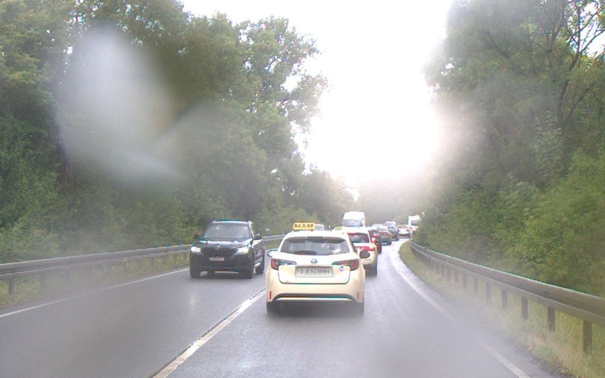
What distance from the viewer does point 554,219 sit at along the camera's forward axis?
21271mm

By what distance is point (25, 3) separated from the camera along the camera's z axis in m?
34.5

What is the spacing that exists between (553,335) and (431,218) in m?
44.6

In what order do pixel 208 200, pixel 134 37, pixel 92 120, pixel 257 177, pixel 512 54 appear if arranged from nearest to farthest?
pixel 92 120
pixel 512 54
pixel 134 37
pixel 208 200
pixel 257 177

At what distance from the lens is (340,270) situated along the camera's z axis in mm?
16069

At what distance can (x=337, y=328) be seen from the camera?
15.7 metres

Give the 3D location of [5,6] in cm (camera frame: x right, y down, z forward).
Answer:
(-895, -526, 2953)

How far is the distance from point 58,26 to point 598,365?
26.7 metres

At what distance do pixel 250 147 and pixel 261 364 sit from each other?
185 feet

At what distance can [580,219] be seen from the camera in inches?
823

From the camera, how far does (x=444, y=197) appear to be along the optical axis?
186ft

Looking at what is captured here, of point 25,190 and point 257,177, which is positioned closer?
point 25,190

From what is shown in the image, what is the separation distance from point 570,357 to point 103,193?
102 ft

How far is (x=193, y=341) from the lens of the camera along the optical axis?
12.9 m

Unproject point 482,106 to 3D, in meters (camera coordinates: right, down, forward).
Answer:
(5.94, -2.59, 31.45)

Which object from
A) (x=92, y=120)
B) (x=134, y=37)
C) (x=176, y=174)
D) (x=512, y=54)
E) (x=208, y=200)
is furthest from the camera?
(x=208, y=200)

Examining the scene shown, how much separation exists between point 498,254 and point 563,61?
23.5 feet

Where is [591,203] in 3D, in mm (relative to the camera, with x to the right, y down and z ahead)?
(6634, 311, 21634)

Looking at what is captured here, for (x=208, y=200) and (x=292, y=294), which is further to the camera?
(x=208, y=200)

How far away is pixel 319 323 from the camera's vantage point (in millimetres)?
15737

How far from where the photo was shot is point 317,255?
16072 mm

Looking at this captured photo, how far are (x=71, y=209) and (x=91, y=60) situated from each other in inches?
256

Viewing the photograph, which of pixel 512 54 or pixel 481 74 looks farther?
pixel 512 54
